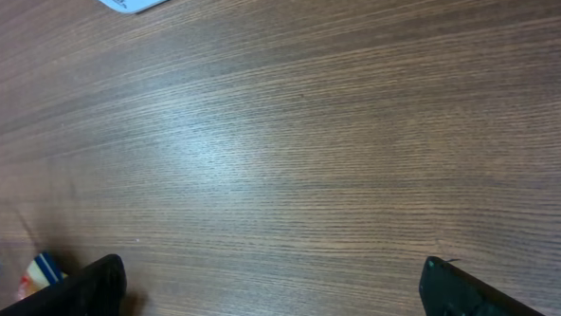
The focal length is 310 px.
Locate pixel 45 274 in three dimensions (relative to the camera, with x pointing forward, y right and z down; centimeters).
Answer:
(32.8, -25.8, 12.8)

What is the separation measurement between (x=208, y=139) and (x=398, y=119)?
157 millimetres

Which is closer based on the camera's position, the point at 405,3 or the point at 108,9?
the point at 405,3

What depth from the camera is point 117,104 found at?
31.3 centimetres

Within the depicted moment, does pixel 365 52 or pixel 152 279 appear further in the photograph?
pixel 152 279

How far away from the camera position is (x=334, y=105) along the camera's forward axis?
0.232 metres

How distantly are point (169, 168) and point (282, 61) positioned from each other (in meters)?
0.145

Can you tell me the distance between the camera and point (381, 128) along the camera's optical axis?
0.723ft

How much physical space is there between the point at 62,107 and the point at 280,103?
0.883 ft

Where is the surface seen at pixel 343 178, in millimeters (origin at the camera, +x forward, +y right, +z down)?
(230, 47, 16)

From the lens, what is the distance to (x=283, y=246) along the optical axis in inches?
9.78

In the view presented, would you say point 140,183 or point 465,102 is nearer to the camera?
point 465,102

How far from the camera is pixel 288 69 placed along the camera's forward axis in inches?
9.64

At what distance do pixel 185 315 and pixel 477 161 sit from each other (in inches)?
10.79

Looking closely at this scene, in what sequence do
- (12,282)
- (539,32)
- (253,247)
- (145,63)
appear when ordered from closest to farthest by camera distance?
(539,32) < (253,247) < (145,63) < (12,282)

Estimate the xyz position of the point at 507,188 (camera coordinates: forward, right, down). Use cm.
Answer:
(19.4, 14.2, 1.9)

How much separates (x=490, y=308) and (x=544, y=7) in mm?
205

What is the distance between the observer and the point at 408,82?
0.213 meters

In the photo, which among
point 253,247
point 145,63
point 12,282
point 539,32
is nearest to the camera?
point 539,32

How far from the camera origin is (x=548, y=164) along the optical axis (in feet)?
0.612

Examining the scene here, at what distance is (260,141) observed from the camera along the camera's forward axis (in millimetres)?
255

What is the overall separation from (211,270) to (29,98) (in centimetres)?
31.6

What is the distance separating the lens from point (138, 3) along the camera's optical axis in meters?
0.283
